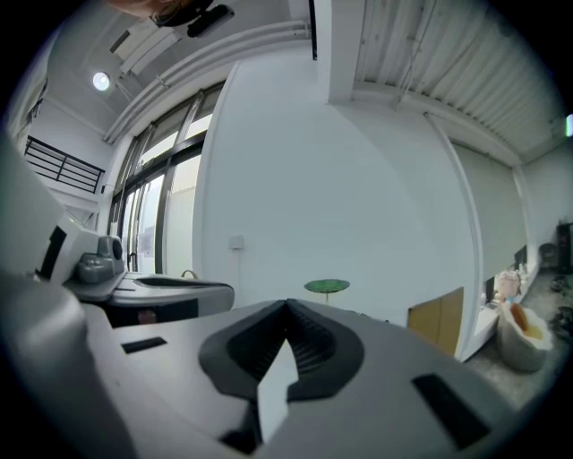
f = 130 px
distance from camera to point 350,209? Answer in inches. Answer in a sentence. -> Point 350,209 is at a depth of 30.3 inches.
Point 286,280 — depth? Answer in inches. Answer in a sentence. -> Looking through the camera, point 286,280 is about 30.1 inches away.
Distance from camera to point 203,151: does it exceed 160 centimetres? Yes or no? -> no
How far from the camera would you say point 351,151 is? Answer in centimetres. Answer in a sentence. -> The range from the camera to point 351,151 is 82.2 centimetres.
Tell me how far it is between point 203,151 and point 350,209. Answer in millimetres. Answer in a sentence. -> The vector from point 203,151 to point 350,209 has a length of 1290 millimetres.
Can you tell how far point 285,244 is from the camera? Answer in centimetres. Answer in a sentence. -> Along the camera's viewing axis, point 285,244 is 79.4 centimetres out.
